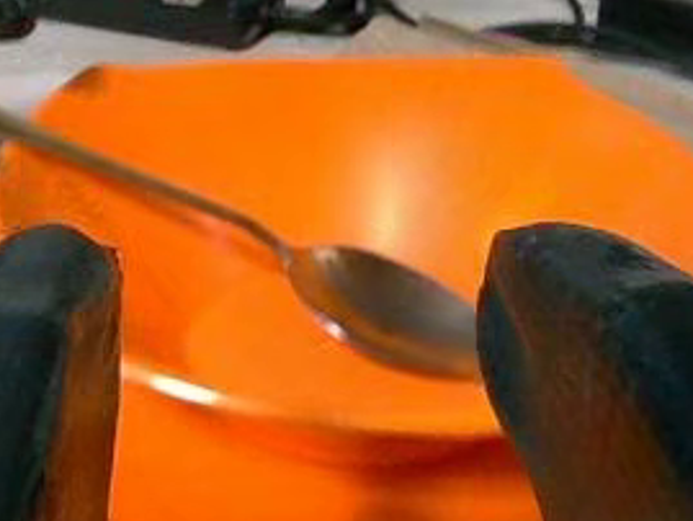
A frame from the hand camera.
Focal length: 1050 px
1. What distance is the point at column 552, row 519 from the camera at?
93 mm
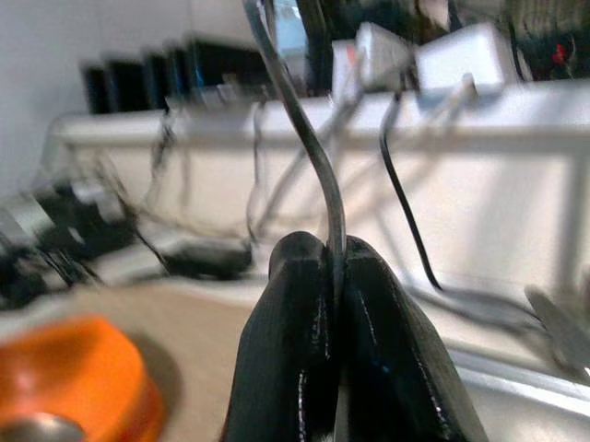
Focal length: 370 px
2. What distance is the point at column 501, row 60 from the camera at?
325 mm
